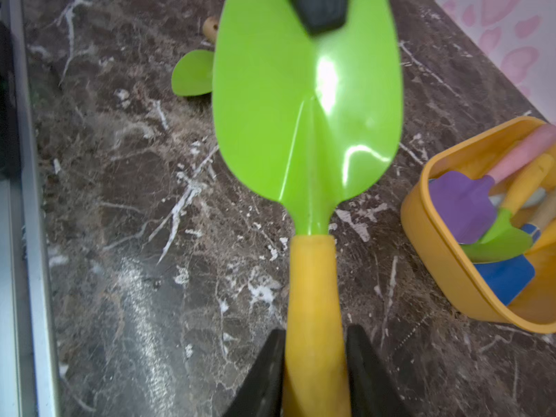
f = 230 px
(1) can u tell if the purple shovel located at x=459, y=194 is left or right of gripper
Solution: Right.
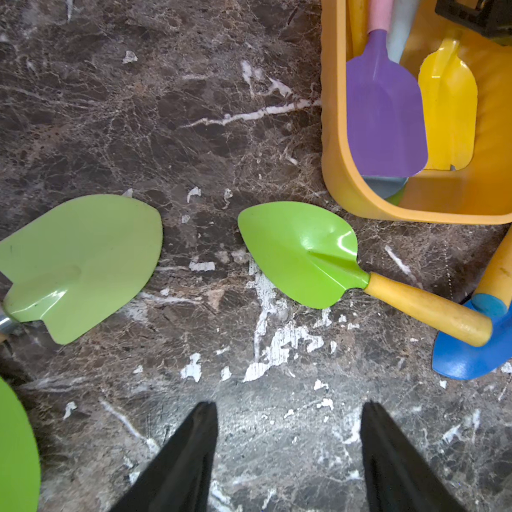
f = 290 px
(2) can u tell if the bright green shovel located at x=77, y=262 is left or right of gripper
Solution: Left.
